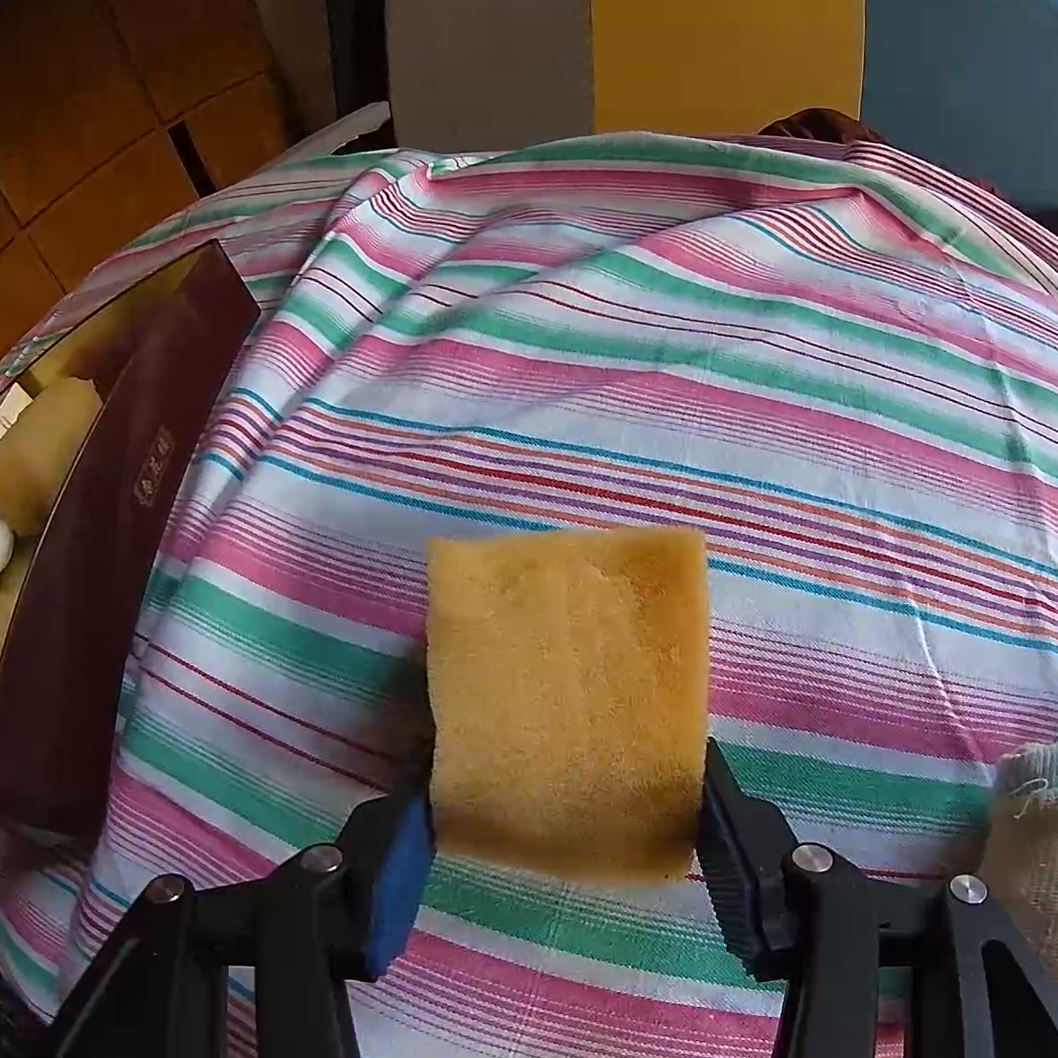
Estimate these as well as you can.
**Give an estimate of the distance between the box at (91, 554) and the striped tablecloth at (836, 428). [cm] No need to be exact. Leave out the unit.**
25

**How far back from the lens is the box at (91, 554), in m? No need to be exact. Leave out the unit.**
0.13

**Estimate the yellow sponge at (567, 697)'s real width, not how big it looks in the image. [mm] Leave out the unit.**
52

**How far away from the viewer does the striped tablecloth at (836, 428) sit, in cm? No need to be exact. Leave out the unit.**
16

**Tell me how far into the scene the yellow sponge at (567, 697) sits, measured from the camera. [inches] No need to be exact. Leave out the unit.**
4

